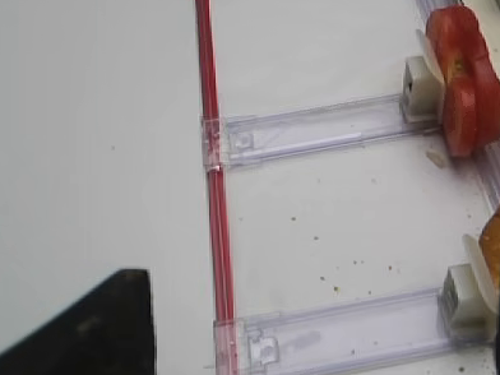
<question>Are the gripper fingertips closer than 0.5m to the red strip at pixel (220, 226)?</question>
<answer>yes</answer>
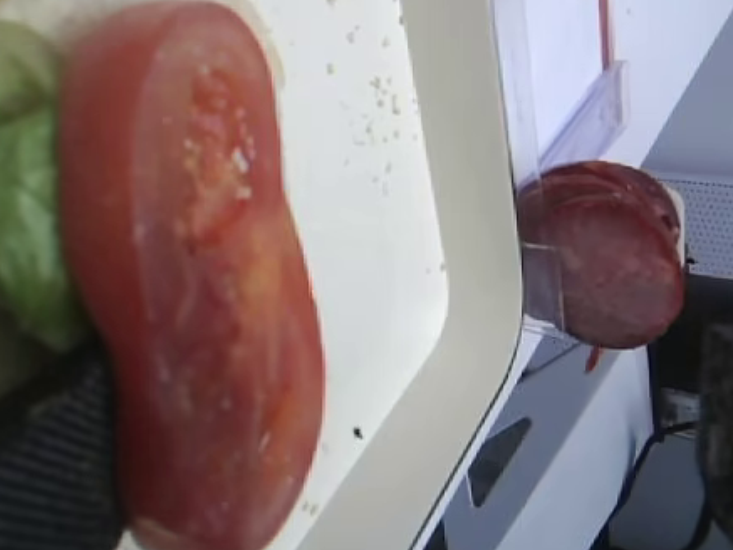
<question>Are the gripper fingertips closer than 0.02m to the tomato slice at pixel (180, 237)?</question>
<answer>no</answer>
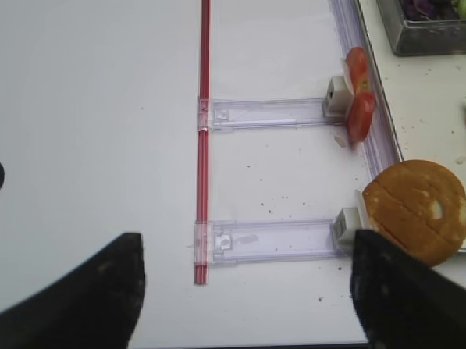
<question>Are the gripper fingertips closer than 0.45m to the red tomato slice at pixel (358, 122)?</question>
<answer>yes</answer>
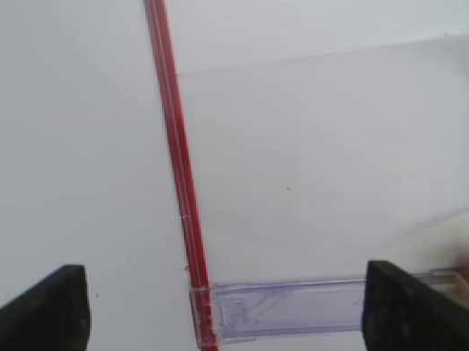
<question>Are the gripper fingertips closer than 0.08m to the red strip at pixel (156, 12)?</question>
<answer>no</answer>
